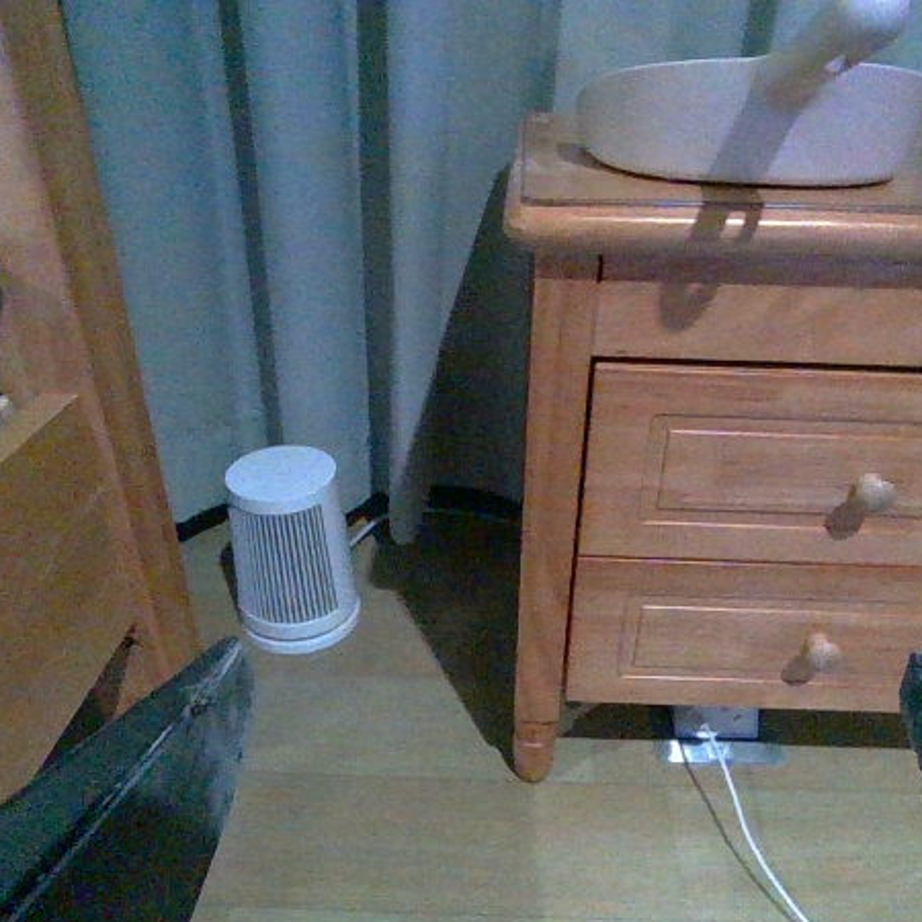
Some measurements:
State the distance between the gripper fingertips and the dustpan.
Around 44.3 cm, I'd say.

